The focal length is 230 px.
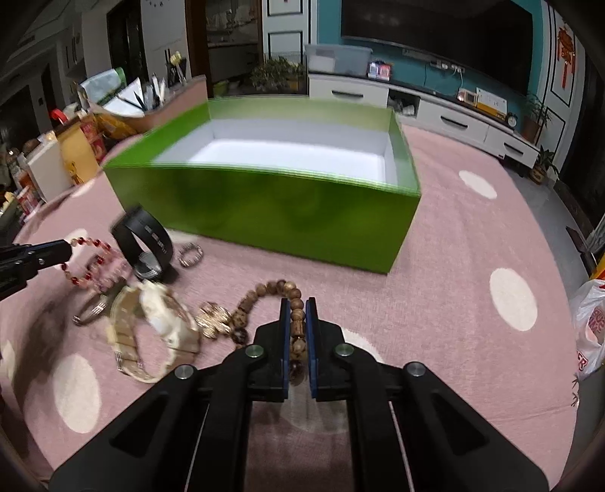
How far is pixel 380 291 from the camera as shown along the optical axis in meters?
0.158

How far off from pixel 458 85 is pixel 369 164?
1962 mm

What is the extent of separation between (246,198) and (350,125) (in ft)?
0.684

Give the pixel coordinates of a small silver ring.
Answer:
[191,256]

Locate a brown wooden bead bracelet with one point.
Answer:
[265,293]

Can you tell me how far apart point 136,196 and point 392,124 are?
28.7 centimetres

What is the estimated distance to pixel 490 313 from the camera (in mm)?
136

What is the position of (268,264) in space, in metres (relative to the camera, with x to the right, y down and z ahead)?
(-0.023, 0.014, 0.175)

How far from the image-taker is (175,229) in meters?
0.199

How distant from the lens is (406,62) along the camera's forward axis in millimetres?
1294

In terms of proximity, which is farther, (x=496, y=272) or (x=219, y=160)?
(x=219, y=160)

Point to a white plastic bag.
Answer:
(590, 329)

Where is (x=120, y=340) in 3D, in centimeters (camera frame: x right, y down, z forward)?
(-11.6, 6.1, 10.8)

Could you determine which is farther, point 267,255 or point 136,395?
point 267,255

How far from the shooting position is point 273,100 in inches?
10.76

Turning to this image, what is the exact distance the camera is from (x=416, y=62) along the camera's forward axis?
1.258m

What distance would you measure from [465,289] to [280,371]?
0.542ft

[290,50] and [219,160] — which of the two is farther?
[290,50]

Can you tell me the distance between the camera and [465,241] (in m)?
0.189

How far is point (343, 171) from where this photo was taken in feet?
0.860
